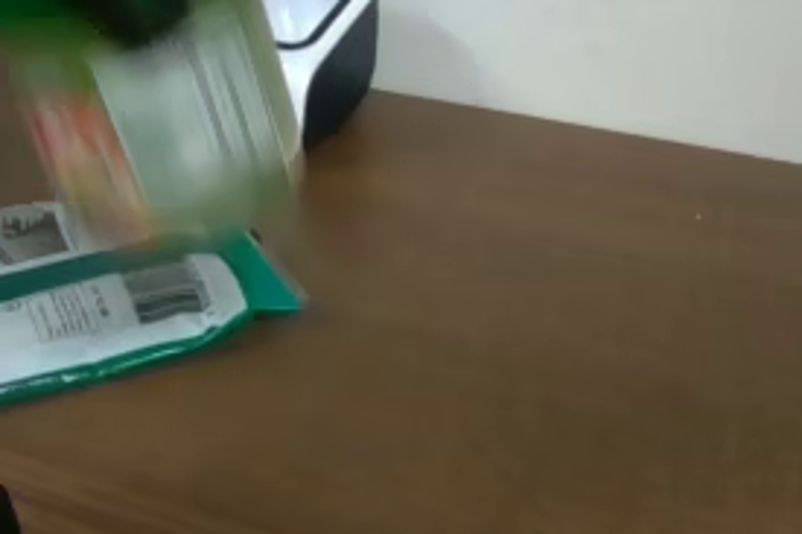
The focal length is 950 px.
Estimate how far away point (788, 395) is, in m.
0.40
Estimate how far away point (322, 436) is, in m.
0.35
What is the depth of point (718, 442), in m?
0.37
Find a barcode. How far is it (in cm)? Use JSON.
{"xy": [167, 287], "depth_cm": 39.9}
